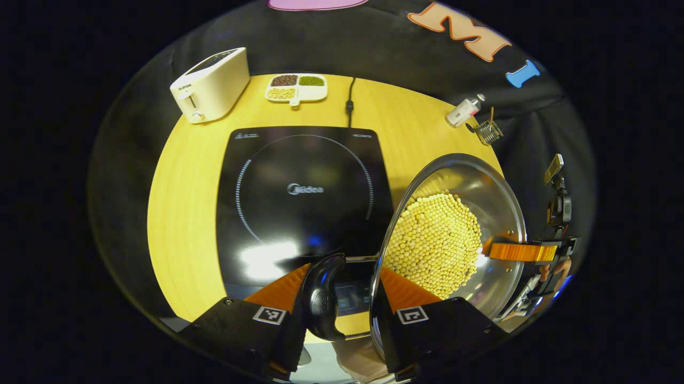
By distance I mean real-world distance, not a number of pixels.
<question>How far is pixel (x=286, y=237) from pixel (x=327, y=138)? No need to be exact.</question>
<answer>I get 7 inches.</answer>
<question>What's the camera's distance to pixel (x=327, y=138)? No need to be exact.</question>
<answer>Pixel (x=327, y=138) sits about 11 inches away.</answer>
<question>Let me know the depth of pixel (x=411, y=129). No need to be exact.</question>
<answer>Its depth is about 15 inches.</answer>
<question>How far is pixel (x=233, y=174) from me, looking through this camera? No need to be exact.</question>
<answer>Somewhere near 9 inches.</answer>
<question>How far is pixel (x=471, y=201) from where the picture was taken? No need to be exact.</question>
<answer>Its depth is about 8 inches.</answer>
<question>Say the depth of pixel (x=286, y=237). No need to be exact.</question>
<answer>Close to 8 inches.</answer>
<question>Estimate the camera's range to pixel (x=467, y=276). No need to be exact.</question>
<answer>I'd say 7 inches.</answer>
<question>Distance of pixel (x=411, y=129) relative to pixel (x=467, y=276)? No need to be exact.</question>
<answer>Just about 16 inches.</answer>
